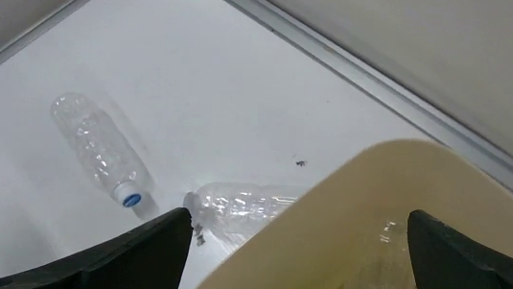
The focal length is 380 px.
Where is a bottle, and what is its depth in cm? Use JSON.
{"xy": [106, 156], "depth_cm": 51.9}
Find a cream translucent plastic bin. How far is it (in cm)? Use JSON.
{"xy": [296, 262], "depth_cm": 26.8}
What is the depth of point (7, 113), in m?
0.636
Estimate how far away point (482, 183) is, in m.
0.215
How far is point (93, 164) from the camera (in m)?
0.525
